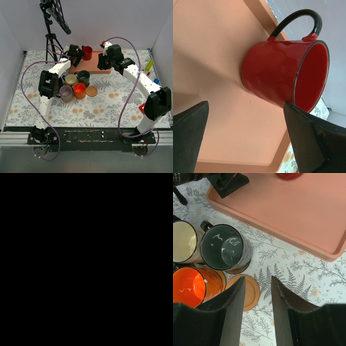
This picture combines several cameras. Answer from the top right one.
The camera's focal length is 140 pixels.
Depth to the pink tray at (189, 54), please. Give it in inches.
About 5.9in
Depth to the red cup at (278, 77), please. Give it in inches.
About 5.9in
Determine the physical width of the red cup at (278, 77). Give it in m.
About 0.099m
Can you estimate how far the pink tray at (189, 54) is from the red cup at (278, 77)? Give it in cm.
About 9.8cm
